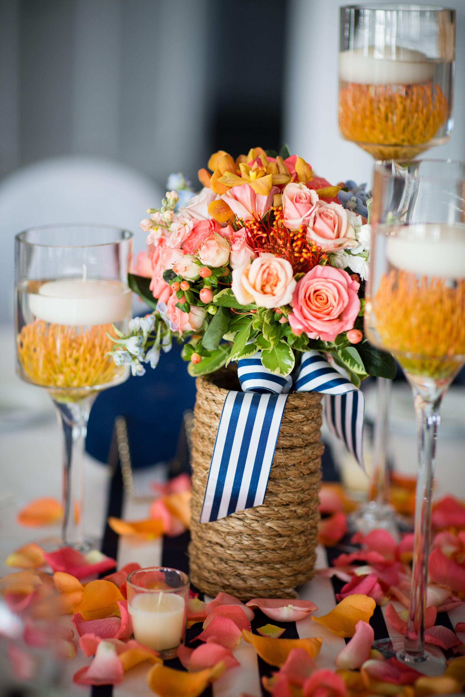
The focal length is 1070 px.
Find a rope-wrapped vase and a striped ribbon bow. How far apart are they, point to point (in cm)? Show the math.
Rope-wrapped vase: pixel (270, 524), depth ≈ 89.9 cm
Striped ribbon bow: pixel (264, 426), depth ≈ 87.6 cm
Gap across the image ≈ 8.5 cm
Depth gap = 89.9 - 87.6 = 2.3 cm
Distance = sqrt(gap across the image^2 + depth gap^2) = sqrt(8.5^2 + 2.3^2) = 8.8 cm
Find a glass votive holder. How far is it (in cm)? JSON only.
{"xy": [159, 608], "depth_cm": 82.3}
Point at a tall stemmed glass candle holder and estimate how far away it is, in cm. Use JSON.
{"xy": [392, 129], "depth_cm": 101.4}
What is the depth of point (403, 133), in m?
1.015
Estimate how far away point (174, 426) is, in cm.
115.6
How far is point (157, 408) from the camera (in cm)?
114.5
